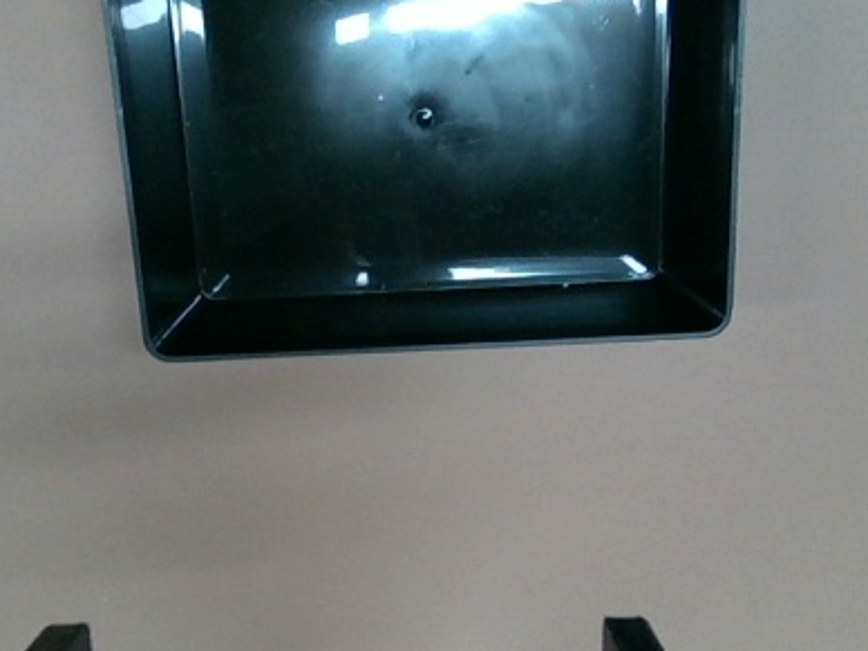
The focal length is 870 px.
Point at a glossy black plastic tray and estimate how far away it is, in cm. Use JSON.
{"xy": [428, 106], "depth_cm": 53.4}
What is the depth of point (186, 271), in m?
0.54
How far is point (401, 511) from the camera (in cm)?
60.5
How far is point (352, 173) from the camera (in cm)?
54.5
